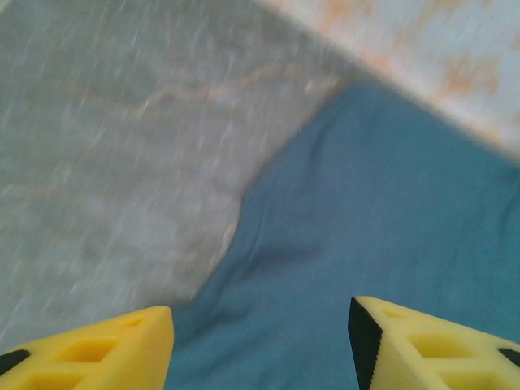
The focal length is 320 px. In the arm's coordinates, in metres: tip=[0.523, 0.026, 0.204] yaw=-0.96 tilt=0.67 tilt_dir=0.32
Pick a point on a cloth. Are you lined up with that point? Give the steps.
Cloth: pixel (366, 219)
Spot straight below the gripper: (214, 275)
Offset right in the picture: about 0.140 m
Offset up in the picture: about 0.048 m
Picture right, in the arm's axes = (cos(yaw), sin(yaw)) = (cos(-0.96), sin(-0.96)) = (0.574, -0.819)
Picture up, in the arm's axes = (-sin(yaw), cos(yaw)) = (0.819, 0.574)
Move = offset right * picture right + offset up * picture up = 0.140 * (0.574, -0.819) + 0.048 * (0.819, 0.574) = (0.120, -0.087) m
New position = tip + move = (0.523, 0.026) + (0.120, -0.087) = (0.643, -0.061) m
Length of the move = sqrt(0.120^2 + (-0.087)^2) = 0.148 m
Lined up (within 0.02 m)? 0.148 >= 0.02, so no
